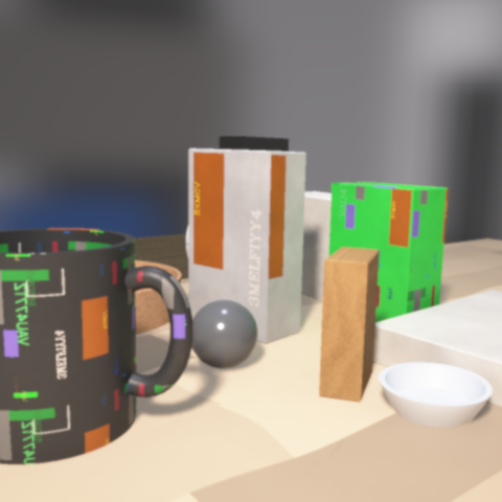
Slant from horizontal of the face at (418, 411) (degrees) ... 62°
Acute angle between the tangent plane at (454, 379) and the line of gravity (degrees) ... 27°
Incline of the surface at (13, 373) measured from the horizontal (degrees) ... 90°
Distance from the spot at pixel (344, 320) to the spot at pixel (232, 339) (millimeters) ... 67 millimeters
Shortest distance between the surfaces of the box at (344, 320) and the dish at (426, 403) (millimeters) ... 8 millimeters
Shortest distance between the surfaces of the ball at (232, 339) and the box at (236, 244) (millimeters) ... 28 millimeters
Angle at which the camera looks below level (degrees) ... 10°
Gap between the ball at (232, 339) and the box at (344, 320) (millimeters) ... 44 millimeters
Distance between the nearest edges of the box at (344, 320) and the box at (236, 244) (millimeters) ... 59 millimeters
